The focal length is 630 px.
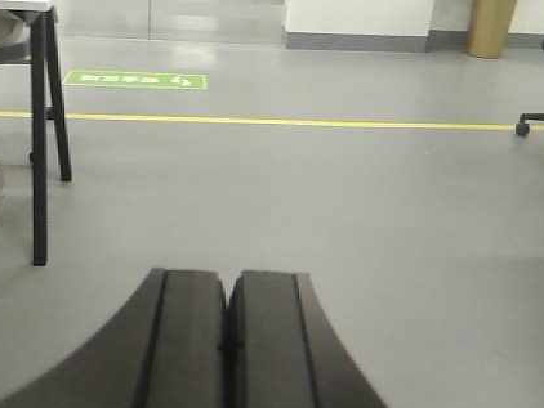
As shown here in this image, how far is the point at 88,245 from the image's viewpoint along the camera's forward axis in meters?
1.867

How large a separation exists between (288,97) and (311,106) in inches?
6.72

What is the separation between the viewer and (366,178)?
2.445m

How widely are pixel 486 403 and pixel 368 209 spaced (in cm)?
88.9

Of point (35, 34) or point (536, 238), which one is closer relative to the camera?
point (35, 34)

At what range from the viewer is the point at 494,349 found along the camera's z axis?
1605 millimetres

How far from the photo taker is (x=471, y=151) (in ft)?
9.096

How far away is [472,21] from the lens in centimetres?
436.5

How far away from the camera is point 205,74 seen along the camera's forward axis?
3611 mm

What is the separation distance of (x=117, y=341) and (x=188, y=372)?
1.2 cm

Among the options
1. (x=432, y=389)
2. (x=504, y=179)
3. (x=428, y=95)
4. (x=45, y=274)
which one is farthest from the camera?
(x=428, y=95)

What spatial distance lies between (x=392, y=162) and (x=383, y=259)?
766mm

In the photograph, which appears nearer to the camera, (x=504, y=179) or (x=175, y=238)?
(x=175, y=238)

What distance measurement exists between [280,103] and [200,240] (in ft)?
4.684

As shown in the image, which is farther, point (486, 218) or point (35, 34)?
point (486, 218)

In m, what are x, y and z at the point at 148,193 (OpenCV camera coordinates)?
(-0.430, -0.036, 2.197)

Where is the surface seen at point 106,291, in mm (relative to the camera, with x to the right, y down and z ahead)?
(-439, 233, 1668)

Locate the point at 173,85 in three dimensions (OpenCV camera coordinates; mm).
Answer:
(-529, -641, 3364)

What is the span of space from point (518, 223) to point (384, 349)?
89.5cm

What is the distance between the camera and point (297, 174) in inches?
95.90

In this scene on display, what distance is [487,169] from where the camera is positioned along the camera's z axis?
2606 mm

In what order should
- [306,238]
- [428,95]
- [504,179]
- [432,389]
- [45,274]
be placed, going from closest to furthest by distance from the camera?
1. [432,389]
2. [45,274]
3. [306,238]
4. [504,179]
5. [428,95]

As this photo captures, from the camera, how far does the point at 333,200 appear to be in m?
2.262
